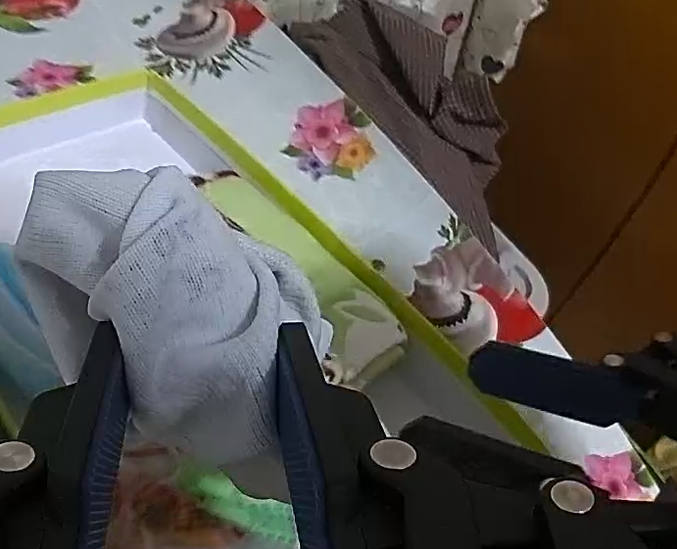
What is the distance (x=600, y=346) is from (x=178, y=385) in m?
1.06

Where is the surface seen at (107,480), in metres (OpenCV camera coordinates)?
(-0.035, 0.034, 0.088)

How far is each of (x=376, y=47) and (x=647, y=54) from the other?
458mm

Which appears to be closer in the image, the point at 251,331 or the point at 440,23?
the point at 251,331

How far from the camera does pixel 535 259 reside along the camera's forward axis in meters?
1.07

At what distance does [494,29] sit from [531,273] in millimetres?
368

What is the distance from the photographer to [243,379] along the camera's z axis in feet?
0.36

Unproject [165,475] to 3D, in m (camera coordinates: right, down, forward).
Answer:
(-0.050, 0.063, 0.175)

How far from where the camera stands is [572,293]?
103.4 cm

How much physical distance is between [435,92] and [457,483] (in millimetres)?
600

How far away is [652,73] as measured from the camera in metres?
0.79

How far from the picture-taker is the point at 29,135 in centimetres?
26.8

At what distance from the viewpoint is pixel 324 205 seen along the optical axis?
0.32 meters

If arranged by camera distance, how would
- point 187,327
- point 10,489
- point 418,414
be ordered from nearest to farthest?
point 10,489, point 187,327, point 418,414

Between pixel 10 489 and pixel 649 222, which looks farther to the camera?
pixel 649 222

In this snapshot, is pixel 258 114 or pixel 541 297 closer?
pixel 258 114

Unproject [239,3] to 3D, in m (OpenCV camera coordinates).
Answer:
(-0.062, -0.182, 0.372)

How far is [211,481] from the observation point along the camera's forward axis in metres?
0.18

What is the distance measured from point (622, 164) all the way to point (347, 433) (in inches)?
36.74

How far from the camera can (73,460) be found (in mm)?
78

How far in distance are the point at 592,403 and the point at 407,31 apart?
573 millimetres

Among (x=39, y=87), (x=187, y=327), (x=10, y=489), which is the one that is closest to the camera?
(x=10, y=489)

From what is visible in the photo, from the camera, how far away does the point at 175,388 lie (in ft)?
0.35
